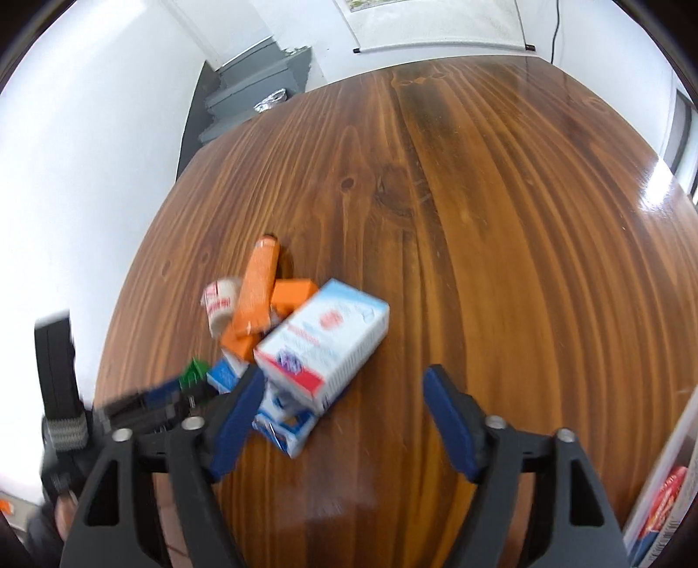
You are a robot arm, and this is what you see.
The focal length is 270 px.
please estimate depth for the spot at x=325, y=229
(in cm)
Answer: 24.8 centimetres
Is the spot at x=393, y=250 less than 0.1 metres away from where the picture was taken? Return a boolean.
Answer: False
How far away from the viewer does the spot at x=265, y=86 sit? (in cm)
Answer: 106.0 centimetres
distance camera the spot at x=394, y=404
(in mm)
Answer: 158 millimetres
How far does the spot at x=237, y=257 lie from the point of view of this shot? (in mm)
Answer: 287 millimetres
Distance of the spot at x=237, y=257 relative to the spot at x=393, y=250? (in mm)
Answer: 179 millimetres
